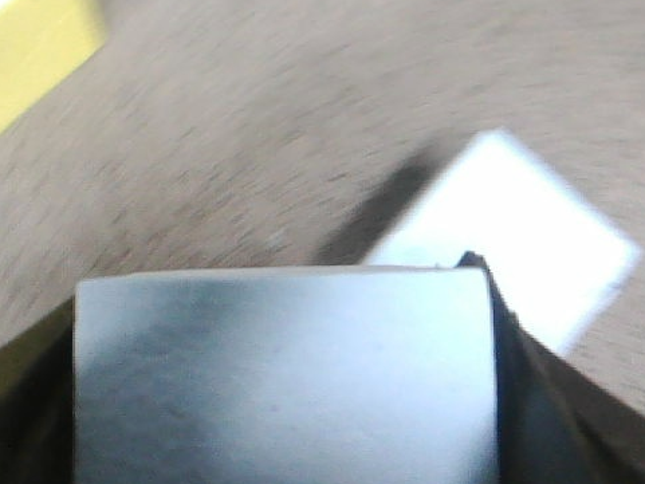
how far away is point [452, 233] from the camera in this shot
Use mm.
I'd estimate 196 millimetres.

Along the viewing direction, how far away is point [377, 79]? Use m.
0.269 metres or so.

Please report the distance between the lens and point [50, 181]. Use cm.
24.2 centimetres.

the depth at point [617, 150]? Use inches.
It's 11.0 inches away.

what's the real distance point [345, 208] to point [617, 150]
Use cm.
Just about 11.9 centimetres.

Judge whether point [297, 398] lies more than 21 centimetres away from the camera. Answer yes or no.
no

